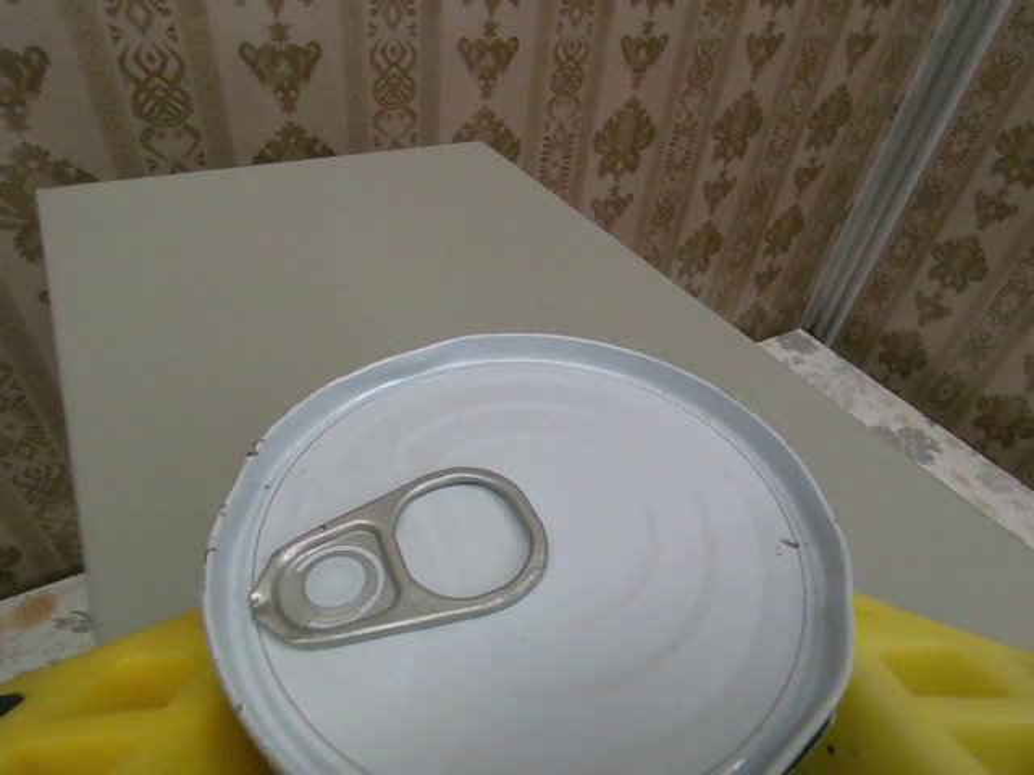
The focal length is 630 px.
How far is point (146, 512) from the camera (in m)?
0.148
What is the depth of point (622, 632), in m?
0.069
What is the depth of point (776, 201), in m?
0.715
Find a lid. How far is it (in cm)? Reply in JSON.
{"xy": [637, 609], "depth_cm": 7.1}
